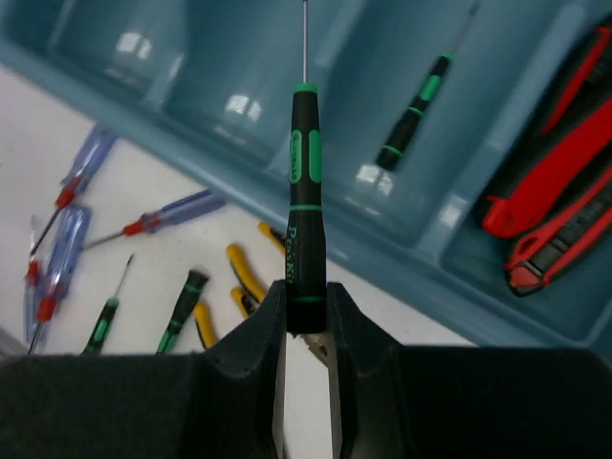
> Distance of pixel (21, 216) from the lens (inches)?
15.3
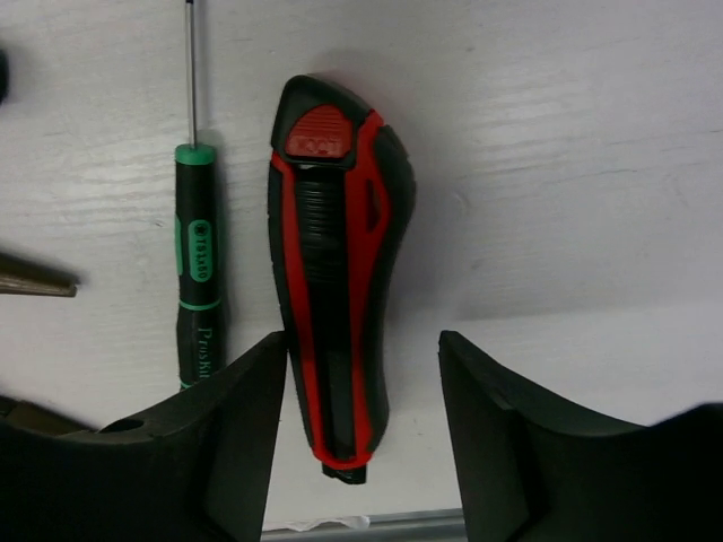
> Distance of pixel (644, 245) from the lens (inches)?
5.6
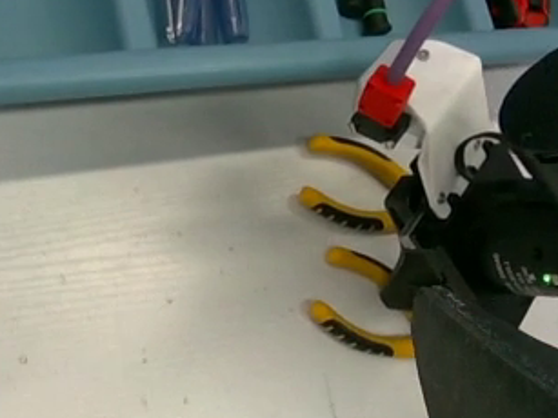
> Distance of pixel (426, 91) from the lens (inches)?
12.7
